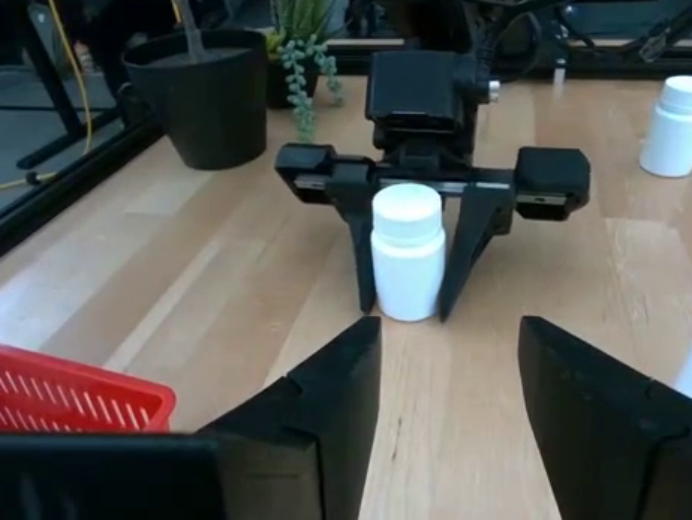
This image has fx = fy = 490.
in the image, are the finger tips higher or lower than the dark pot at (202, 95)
Lower

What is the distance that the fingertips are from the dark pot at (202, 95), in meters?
0.348 m

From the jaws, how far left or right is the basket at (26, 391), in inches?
Left by 6.4 in

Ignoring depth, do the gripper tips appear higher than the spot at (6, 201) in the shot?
No

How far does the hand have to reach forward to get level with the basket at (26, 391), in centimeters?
7.0 cm

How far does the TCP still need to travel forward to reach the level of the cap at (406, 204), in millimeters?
140 mm

